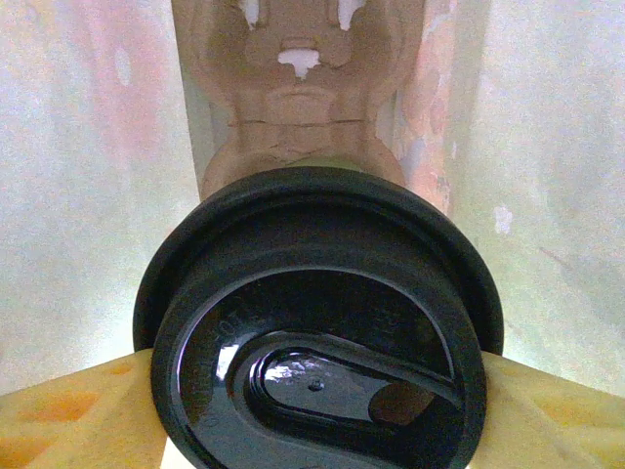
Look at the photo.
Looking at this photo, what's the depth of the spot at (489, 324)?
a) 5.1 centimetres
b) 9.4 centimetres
b
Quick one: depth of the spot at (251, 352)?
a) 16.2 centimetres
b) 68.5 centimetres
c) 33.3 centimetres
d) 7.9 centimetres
d
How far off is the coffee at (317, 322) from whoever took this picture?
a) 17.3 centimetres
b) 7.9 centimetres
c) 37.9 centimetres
b
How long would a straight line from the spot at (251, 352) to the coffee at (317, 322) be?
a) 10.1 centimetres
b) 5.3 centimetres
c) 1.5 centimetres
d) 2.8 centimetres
c
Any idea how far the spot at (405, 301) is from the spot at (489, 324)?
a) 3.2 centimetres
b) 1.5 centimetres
a
